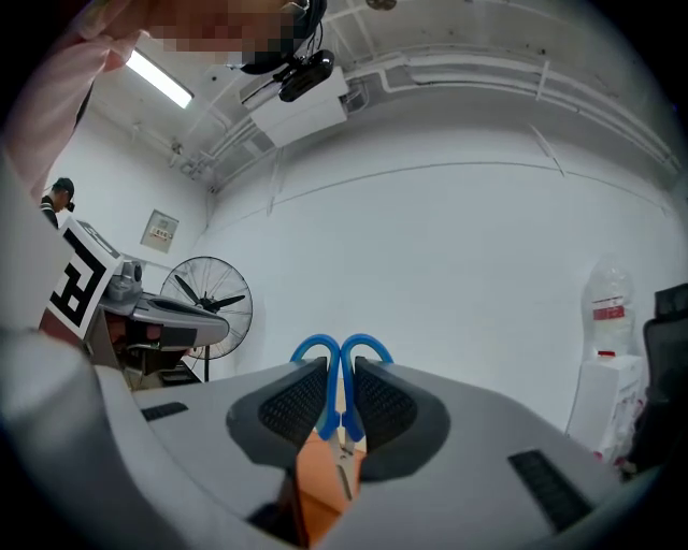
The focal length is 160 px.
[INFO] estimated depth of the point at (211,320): 0.145 m
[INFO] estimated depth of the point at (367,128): 1.249 m
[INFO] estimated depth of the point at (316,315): 0.936 m
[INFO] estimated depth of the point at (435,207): 0.818 m
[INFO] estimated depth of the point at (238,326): 0.997 m
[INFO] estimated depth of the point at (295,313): 0.999 m
